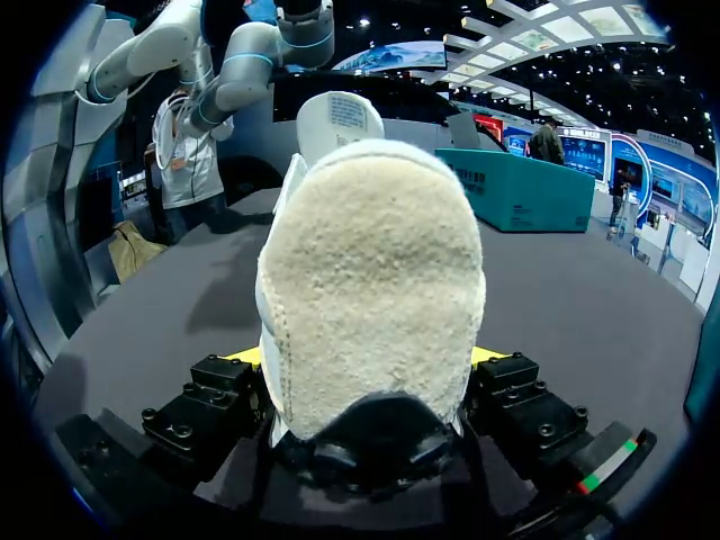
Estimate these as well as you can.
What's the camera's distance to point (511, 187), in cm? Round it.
34 cm.
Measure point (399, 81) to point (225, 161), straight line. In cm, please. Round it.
216 cm.
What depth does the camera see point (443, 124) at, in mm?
2321 mm.
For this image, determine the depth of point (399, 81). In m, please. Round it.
2.13 m.
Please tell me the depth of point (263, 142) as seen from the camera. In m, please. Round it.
2.21 m.
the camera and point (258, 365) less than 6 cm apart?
Nope.
